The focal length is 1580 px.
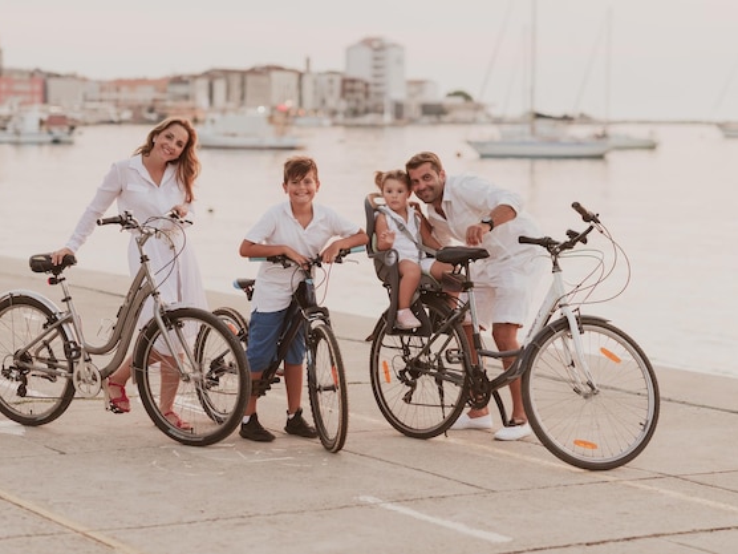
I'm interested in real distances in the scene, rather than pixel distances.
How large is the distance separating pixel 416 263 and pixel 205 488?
1.80m

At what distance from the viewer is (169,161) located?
7793 millimetres

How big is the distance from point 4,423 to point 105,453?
970mm

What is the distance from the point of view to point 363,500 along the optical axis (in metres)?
6.15

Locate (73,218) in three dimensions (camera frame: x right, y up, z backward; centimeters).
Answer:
(-865, 171, -4628)

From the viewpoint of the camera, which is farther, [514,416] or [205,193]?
[205,193]

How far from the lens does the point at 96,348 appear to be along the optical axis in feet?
24.7

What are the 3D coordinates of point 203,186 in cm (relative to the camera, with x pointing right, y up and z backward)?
(-774, 423, -7403)

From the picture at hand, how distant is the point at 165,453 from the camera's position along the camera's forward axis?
7.05 m

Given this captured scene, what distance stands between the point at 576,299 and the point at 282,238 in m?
12.2

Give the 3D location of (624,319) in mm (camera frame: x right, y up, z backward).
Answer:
(2976, -495, -18419)

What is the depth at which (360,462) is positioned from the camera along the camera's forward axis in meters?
6.91

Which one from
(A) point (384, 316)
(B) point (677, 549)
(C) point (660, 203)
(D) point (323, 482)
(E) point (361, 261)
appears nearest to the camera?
(B) point (677, 549)

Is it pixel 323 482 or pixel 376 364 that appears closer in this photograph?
pixel 323 482

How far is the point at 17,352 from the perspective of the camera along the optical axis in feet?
25.5

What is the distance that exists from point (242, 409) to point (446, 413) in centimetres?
110

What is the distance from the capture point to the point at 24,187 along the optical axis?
66377 millimetres

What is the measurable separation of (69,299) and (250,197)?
2237 inches

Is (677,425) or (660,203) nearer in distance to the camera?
(677,425)

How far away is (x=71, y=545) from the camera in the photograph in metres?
5.33

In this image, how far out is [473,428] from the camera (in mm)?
7916

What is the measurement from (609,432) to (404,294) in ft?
3.84

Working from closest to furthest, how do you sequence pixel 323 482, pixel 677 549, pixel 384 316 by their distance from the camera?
pixel 677 549 → pixel 323 482 → pixel 384 316
